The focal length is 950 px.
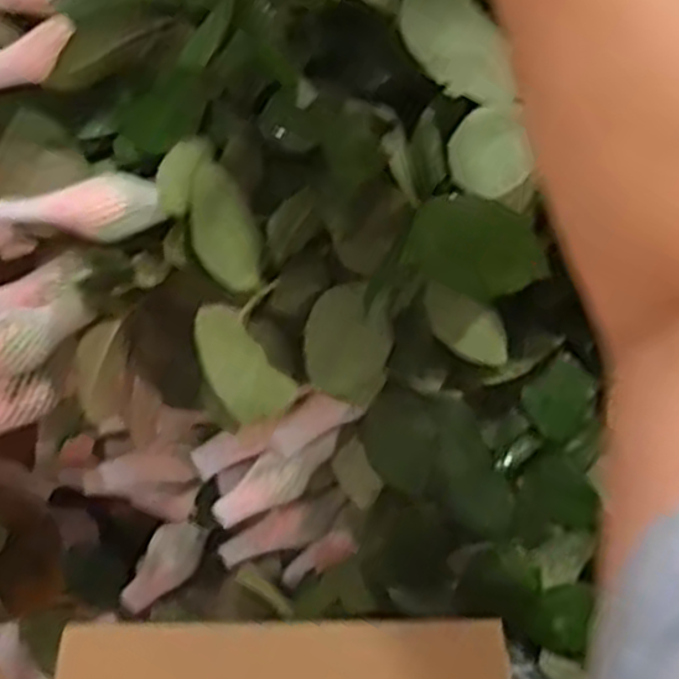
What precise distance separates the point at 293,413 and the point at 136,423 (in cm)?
10.1

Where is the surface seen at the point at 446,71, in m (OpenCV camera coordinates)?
(0.052, -0.130, 0.450)

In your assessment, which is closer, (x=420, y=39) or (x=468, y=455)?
(x=420, y=39)

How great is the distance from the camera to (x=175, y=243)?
0.44m

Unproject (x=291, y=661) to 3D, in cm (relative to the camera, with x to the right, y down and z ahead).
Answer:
(-2.3, 14.8, 45.5)

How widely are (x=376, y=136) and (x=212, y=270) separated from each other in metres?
0.10

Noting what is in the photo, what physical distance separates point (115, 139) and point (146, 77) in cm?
3.7

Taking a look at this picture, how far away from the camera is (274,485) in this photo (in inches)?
21.57

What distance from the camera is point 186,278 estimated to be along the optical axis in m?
0.47

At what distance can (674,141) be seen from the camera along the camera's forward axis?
0.890 ft

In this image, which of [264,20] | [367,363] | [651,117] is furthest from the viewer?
[367,363]

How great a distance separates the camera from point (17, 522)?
2.186 ft

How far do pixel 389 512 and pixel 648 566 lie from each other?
332mm

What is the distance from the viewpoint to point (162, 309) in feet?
1.56

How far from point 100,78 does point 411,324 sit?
0.689 ft

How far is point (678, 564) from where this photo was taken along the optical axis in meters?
0.23

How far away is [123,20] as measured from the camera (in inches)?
17.79

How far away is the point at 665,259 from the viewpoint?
0.28m

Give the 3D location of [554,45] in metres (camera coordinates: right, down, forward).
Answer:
(0.070, -0.097, 0.305)

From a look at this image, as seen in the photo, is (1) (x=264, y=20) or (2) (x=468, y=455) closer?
(1) (x=264, y=20)

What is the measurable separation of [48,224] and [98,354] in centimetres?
7.1

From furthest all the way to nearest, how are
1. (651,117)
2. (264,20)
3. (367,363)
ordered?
1. (367,363)
2. (264,20)
3. (651,117)

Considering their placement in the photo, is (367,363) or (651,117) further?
(367,363)
